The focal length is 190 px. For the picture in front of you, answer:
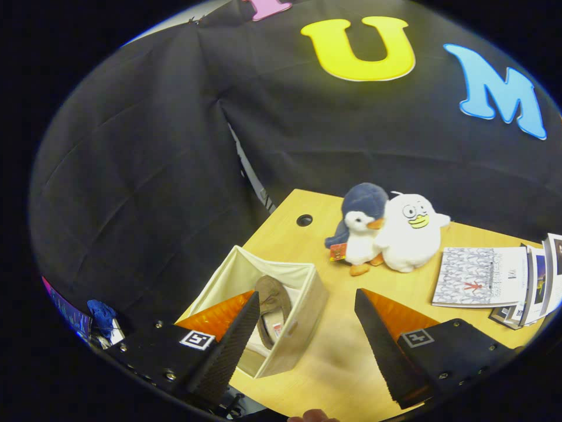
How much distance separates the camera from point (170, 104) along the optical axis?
1.929 ft

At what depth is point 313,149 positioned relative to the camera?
689mm

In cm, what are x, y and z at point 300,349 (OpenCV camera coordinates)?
(2.6, 33.5, 30.7)

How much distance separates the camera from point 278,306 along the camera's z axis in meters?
0.401

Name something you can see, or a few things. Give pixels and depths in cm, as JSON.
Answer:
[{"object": "open beige fabric storage box", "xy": [302, 305], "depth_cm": 28.1}, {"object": "wooden table", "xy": [291, 240], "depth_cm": 60.7}, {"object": "white duck", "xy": [411, 232], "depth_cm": 31.8}, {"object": "blue penguin", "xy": [361, 226], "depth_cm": 34.6}, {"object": "brown shoe", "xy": [273, 308], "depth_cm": 40.4}]

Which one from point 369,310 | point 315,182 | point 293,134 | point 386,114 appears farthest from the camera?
point 315,182

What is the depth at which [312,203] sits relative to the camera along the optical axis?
2.351 feet

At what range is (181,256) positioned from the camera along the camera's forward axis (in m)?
0.847

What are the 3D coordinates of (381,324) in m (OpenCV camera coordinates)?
(0.054, 0.074, 0.079)

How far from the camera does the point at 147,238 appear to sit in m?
0.711

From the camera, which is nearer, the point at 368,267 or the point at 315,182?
the point at 368,267

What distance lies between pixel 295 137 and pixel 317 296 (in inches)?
24.87

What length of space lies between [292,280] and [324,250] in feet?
0.624

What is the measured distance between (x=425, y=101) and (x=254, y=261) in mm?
653

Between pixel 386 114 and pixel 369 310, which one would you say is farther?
pixel 386 114

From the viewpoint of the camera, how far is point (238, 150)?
0.956 meters

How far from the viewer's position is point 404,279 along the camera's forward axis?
0.364 meters

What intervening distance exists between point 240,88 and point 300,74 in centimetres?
28.6
